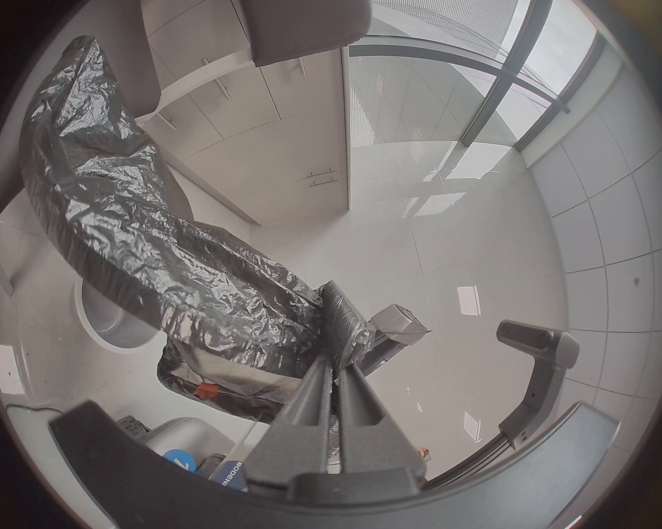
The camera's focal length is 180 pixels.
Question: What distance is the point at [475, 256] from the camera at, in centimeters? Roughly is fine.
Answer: From where the picture was taken, the point at [475, 256] is about 109 cm away.

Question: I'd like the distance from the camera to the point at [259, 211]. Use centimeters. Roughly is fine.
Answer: Measured from the camera, the point at [259, 211] is 109 cm away.

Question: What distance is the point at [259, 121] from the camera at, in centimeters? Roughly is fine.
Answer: Measured from the camera, the point at [259, 121] is 48 cm away.

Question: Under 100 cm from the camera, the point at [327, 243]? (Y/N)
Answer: N.

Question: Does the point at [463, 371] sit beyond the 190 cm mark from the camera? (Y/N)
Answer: N.

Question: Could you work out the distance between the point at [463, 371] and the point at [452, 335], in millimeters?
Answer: The real-world distance between the point at [463, 371] and the point at [452, 335] is approximately 300 mm.

